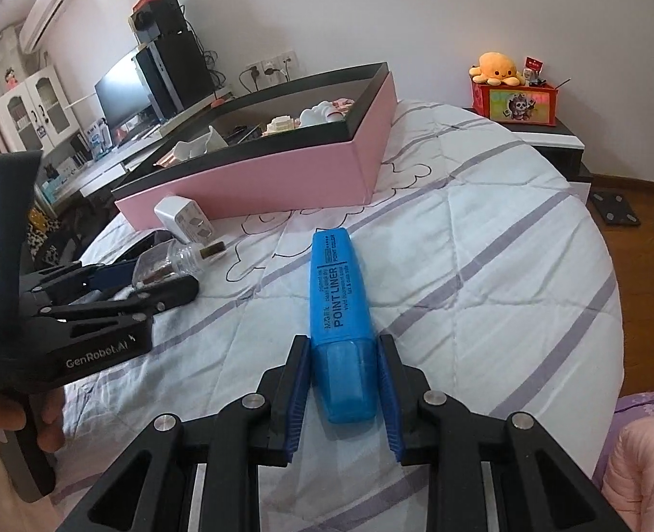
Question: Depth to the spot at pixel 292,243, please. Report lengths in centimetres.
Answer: 18.2 cm

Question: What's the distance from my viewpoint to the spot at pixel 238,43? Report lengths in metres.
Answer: 1.037 m

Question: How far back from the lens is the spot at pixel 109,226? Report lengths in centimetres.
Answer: 34.0 cm

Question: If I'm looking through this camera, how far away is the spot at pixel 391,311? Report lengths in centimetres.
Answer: 12.7 cm

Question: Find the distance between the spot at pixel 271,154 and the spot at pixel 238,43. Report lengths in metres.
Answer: 1.333 m

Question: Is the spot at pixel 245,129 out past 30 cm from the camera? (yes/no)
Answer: yes

